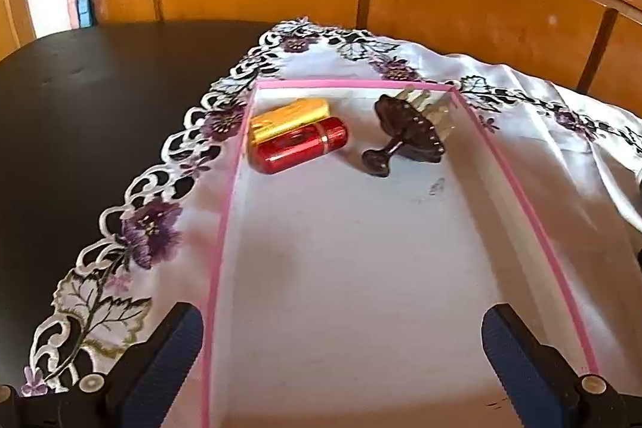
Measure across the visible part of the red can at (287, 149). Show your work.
Real span ≈ 7.2 cm
Endpoints: (254, 162), (346, 128)
Apparent span = √((346 − 254)² + (162 − 128)²) = 98 px
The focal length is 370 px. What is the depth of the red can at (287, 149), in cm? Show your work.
Depth = focal length × real span ÷ apparent span = 370 × 7.2 ÷ 98 = 27.2 cm
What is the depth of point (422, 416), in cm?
15.0
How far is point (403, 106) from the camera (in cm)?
23.6
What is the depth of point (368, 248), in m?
0.219
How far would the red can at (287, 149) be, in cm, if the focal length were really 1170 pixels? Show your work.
Depth = focal length × real span ÷ apparent span = 1170 × 7.2 ÷ 98 = 86.0 cm
